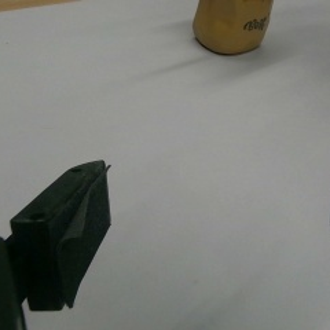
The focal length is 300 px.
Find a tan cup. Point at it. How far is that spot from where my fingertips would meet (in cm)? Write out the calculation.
Where the fingertips would meet: at (216, 185), depth ≈ 11.4 cm
Tan cup: at (232, 23), depth ≈ 30.1 cm
Forward = object depth - fingertip depth = 30.1 - 11.4 = 18.7 cm
Right of the fingertips ≈ 3.3 cm
Down from the fingertips ≈ -15.1 cm
Straight-line distance = sqrt(forward^2 + right^2 + down^2) = sqrt(18.7^2 + 3.3^2 + (-15.1)^2) = 24.3 cm
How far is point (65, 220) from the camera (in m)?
0.070
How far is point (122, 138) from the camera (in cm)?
22.0
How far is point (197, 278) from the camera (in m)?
0.156
